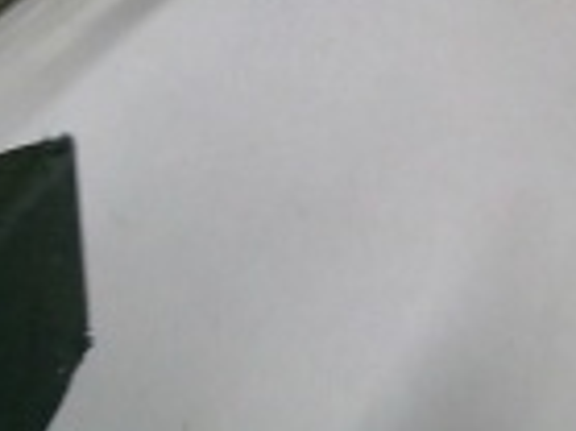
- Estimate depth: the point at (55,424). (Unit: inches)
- Approximately 6.4 inches
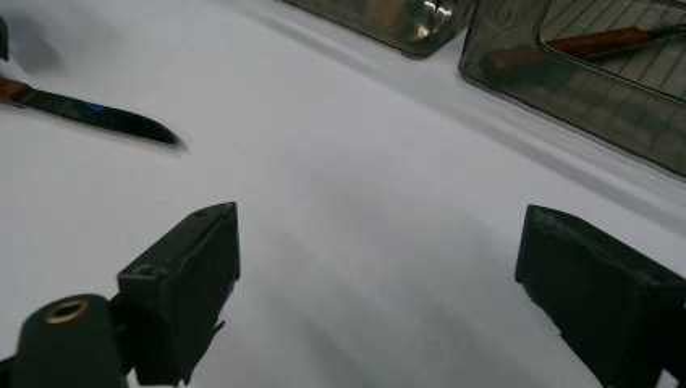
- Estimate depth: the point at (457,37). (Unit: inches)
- Approximately 8.7 inches
